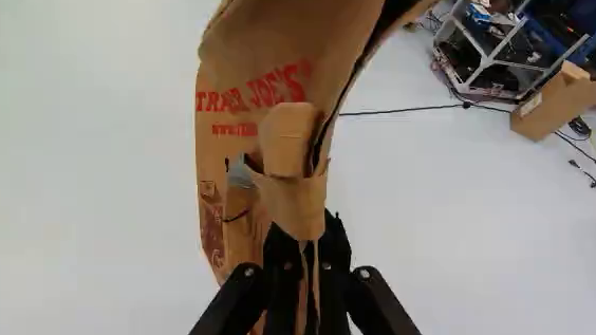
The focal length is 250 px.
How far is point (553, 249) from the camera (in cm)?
119.6
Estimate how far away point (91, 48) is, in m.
1.269
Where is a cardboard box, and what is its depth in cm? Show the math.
Location: (570, 92)
Endpoints: (545, 83), (568, 120)
Apparent size = √((568 − 545)² + (120 − 83)²) = 44 px
Physical size ≈ 27.1 cm
Distance from the camera = focal length × physical size ÷ apparent size = 250 × 27.1 ÷ 44 = 154.0 cm
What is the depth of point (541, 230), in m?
1.243
